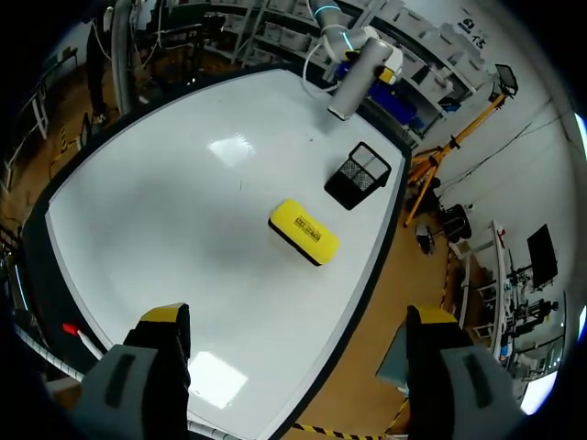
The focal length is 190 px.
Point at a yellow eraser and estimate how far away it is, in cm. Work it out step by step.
Location: (290, 220)
Endpoints: (277, 209), (332, 257)
Span in the image = √((332 − 277)² + (257 − 209)²) = 73 px
True span ≈ 11.1 cm
Distance from the camera = focal length × true span ÷ span in the image = 190 × 11.1 ÷ 73 = 28.9 cm
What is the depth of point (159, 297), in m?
0.192
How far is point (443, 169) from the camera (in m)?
1.891
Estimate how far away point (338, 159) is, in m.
0.430
